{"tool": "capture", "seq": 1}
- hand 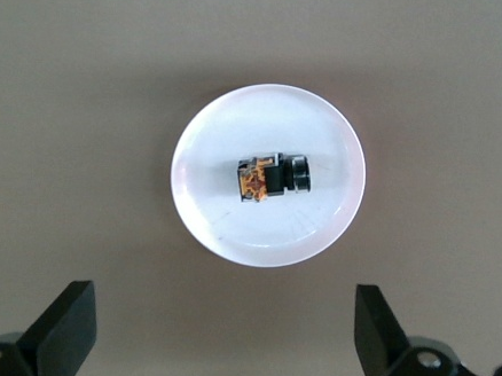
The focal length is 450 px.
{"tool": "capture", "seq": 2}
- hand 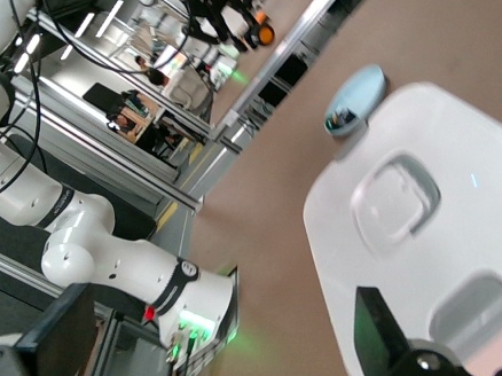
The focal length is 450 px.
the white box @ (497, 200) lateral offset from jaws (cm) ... 19.6 to the right
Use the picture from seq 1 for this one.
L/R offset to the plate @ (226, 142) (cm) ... 1.8 to the left
